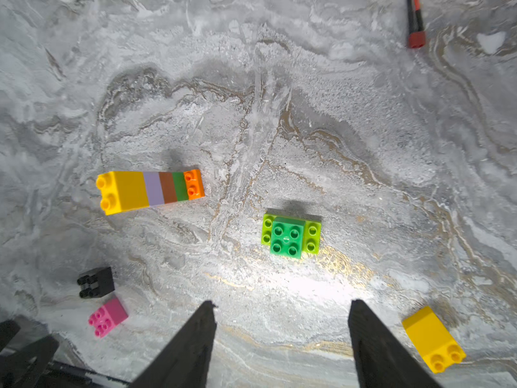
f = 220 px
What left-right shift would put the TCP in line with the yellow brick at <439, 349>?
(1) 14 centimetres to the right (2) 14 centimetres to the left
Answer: (1)
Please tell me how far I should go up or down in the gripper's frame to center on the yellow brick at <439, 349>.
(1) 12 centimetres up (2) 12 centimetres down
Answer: (2)
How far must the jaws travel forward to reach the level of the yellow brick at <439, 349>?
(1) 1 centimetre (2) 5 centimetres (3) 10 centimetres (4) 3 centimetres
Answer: (2)
